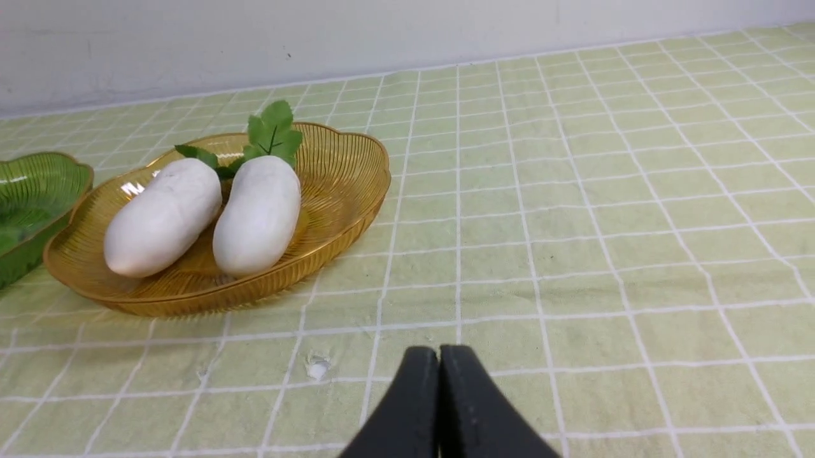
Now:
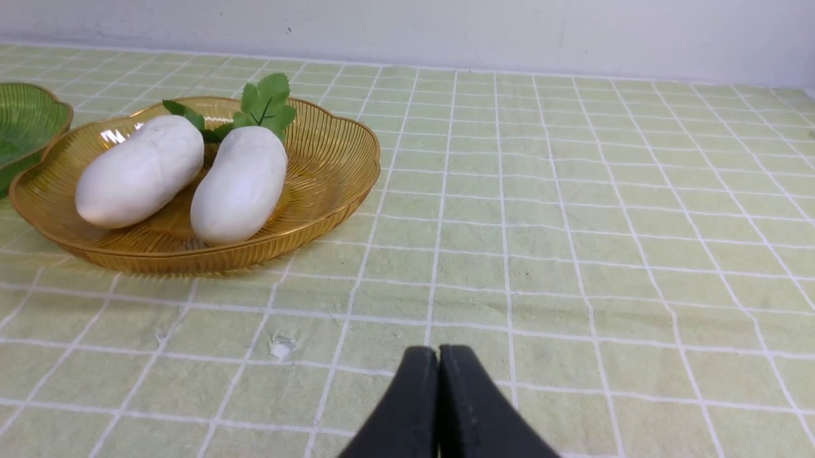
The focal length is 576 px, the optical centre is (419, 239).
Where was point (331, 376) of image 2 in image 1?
[368, 389]
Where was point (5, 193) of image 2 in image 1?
[40, 260]
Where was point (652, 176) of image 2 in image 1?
[670, 137]
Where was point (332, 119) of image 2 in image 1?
[339, 136]
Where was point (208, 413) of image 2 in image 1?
[254, 442]
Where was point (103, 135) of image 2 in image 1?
[124, 188]
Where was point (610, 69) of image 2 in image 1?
[613, 36]
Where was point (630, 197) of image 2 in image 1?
[648, 162]
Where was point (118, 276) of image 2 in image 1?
[154, 322]
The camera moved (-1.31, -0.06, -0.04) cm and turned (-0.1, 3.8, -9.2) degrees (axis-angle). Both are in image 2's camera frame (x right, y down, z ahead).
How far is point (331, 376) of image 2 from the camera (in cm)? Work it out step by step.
In image 1: (368, 389)
Lens distortion: small
With the camera's turn undone = (368, 389) rotated by (0.1, -3.8, 9.2) degrees = (306, 376)
Disparity in x = 306 - 331 = -25 px
Pixels from centre = 306 - 419 = -113 px
Depth = (focal length * move right - pixels from centre * move ahead) / disparity = (576 * (-1.31) - (-113) * (-0.04)) / (-25) = (-754.56 - 4.52) / (-25) = -759.08 / (-25) = 30.4 cm
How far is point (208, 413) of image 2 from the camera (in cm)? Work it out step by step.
In image 1: (254, 442)
Lens distortion: small
With the camera's turn undone = (254, 442) rotated by (0.1, -3.8, 9.2) degrees = (181, 413)
Disparity in x = 181 - 208 = -27 px
Pixels from centre = 181 - 419 = -238 px
Depth = (focal length * move right - pixels from centre * move ahead) / disparity = (576 * (-1.31) - (-238) * (-0.04)) / (-27) = (-754.56 - 9.52) / (-27) = -764.08 / (-27) = 28.3 cm
